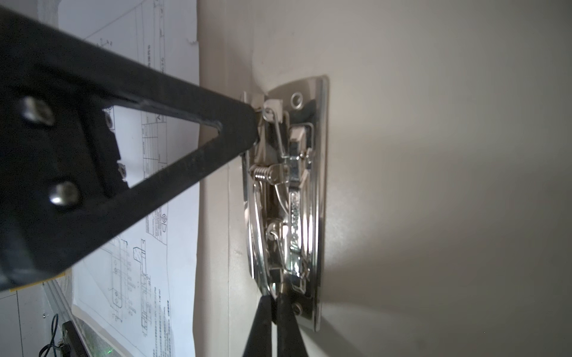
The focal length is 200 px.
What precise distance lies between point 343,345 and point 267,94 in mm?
112

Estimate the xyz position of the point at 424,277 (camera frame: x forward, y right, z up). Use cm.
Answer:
(6.9, 5.0, -2.9)

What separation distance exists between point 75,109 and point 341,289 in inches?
4.58

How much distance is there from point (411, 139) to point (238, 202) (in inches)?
3.36

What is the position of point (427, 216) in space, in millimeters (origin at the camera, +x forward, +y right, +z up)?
(65, 49, -9)

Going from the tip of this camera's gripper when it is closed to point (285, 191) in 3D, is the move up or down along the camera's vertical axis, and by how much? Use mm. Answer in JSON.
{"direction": "up", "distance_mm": 48}

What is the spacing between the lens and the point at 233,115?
7.7 cm

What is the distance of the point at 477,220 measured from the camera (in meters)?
0.059

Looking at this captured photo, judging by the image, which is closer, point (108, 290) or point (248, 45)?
point (248, 45)

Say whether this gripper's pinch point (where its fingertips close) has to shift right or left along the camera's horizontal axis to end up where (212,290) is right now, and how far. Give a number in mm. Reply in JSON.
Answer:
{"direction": "left", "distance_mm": 42}

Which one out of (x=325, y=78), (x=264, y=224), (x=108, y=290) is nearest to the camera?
(x=325, y=78)

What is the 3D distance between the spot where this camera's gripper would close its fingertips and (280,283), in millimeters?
8

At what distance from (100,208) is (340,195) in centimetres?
8.2

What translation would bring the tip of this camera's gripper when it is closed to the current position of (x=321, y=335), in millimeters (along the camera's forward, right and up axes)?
(0, 22, -16)

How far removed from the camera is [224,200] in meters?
0.119

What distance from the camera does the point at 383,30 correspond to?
0.066 meters

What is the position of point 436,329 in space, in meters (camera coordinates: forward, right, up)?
(0.069, 0.055, -0.046)

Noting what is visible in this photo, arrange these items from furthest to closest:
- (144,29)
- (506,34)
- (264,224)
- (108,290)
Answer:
(108,290), (144,29), (264,224), (506,34)

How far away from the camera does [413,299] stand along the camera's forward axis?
0.235 feet

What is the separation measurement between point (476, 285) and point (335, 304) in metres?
0.050

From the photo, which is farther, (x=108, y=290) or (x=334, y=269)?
(x=108, y=290)

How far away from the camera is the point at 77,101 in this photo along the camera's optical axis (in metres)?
0.064

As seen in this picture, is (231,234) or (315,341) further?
(231,234)

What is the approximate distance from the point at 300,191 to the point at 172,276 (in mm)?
123

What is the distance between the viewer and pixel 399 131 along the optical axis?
0.066m

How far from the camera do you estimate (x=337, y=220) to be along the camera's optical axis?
83 millimetres

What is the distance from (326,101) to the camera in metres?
0.077
